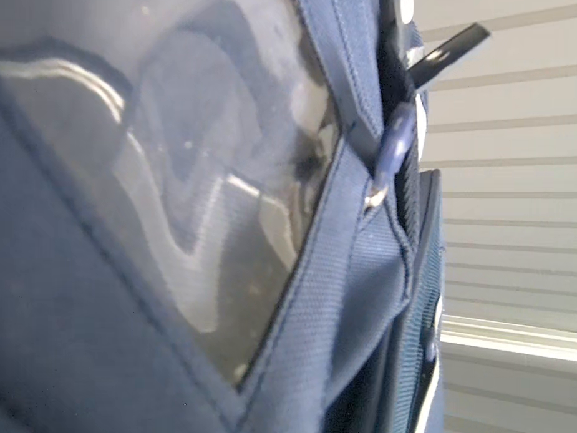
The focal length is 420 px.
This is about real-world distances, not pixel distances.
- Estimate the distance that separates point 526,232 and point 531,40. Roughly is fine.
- ~279 millimetres
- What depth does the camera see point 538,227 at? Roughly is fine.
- ~620 millimetres
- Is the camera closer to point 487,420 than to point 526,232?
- no
